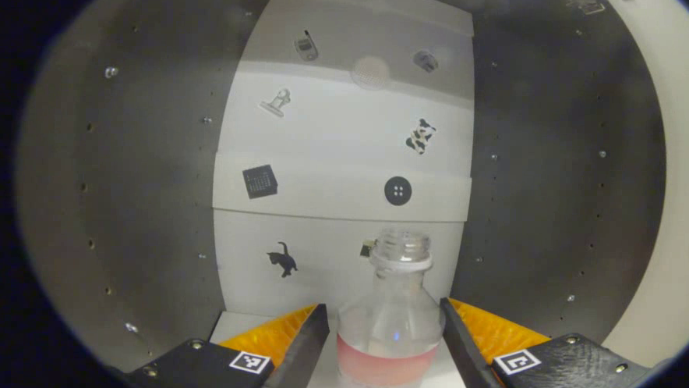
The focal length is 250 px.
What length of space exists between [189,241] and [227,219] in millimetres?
78

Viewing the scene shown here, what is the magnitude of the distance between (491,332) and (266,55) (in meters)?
0.395

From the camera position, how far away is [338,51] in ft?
0.985

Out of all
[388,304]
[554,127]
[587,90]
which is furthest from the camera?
[554,127]

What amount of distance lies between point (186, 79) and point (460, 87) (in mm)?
379

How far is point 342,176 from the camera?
0.318 meters

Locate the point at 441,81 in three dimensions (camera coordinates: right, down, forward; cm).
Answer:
(14.6, -19.9, 33.0)

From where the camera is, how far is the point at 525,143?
0.781 ft

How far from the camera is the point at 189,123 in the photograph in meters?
0.201

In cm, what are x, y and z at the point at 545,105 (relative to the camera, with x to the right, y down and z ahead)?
(22.8, -11.5, 20.0)

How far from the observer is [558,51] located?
0.160 m

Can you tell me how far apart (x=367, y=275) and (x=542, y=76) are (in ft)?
1.262

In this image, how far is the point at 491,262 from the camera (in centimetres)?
28.6

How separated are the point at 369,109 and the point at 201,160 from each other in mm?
224

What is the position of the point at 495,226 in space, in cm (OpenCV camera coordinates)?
(20.0, 5.3, 28.8)

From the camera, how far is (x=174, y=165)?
0.187 metres

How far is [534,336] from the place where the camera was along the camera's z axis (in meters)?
0.073

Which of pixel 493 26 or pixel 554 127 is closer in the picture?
pixel 554 127

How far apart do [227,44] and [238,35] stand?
35 millimetres

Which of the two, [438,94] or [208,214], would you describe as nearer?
[208,214]

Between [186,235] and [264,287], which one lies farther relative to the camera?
[264,287]

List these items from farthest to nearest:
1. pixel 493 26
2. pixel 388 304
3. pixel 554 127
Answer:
pixel 493 26 → pixel 554 127 → pixel 388 304

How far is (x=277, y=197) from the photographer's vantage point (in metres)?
0.307
